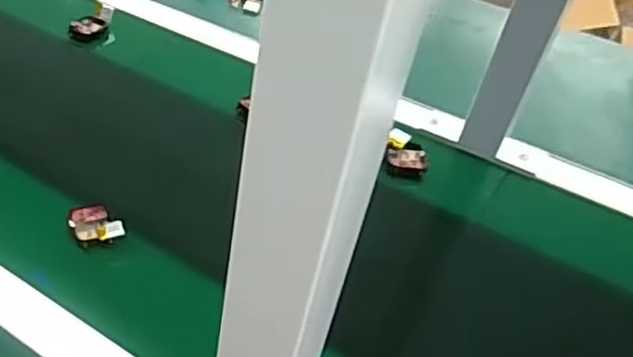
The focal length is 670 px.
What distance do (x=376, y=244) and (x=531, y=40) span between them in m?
0.47

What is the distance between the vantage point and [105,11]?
80.9cm

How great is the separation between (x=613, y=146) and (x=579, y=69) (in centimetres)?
10.5

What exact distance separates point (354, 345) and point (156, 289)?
0.59 meters

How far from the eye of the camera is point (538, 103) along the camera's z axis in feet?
2.90

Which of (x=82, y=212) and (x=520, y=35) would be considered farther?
(x=520, y=35)

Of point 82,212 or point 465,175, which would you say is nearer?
point 82,212

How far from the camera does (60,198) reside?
559mm

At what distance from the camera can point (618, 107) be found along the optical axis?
34.82 inches

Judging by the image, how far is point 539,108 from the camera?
2.901 feet

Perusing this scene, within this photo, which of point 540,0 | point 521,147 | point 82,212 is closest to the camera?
point 82,212

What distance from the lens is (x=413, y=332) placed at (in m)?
0.90

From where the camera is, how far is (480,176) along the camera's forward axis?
2.405ft

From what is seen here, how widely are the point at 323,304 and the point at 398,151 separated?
38.5 cm

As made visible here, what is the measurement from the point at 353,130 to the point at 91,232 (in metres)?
0.38

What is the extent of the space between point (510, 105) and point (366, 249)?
44.0cm

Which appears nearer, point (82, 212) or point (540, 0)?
point (82, 212)

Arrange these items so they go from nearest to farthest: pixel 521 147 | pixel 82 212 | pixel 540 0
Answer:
1. pixel 82 212
2. pixel 540 0
3. pixel 521 147

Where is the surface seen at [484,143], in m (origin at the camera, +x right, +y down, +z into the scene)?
(0.155, -0.031, 0.710)

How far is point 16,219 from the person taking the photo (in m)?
0.53

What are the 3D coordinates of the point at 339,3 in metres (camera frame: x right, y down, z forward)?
(0.005, -0.050, 0.206)

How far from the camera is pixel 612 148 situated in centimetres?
85.3

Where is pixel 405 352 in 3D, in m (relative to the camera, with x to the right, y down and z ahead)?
(0.111, 0.230, 0.913)
